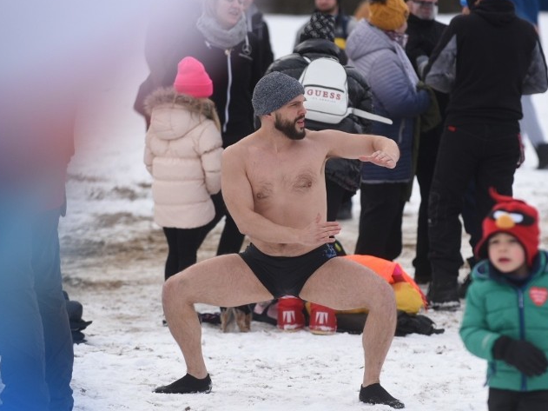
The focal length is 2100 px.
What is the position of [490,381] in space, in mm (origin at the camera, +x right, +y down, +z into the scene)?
(761, 620, 7359)

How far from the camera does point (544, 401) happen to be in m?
7.22

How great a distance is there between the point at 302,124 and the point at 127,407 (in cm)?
160

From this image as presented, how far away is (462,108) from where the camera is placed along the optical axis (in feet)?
45.3

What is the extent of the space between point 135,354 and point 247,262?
79.6 inches

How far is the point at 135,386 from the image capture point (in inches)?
424

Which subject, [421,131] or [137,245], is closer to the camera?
[421,131]

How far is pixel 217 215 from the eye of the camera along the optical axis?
14.0 metres

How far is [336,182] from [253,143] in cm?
308

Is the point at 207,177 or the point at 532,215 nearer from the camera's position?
the point at 532,215

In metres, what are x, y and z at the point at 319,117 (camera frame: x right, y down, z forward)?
(0.28, -0.54, 12.85)

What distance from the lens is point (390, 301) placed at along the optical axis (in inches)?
395

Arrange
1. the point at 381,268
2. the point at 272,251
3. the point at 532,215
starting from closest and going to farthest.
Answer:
the point at 532,215, the point at 272,251, the point at 381,268

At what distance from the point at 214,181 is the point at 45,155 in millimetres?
4338

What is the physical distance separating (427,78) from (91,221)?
7.54 metres

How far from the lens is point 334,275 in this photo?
32.8 feet

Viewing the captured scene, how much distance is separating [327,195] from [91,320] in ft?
6.25

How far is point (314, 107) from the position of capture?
12773 millimetres

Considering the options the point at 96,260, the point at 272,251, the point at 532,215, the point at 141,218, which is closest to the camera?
the point at 532,215

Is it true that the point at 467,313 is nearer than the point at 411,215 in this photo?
Yes

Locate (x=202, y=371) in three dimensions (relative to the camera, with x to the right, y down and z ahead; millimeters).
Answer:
(-357, 832, 10511)

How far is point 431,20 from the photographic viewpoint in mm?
15810

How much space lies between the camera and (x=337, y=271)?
10.0 meters
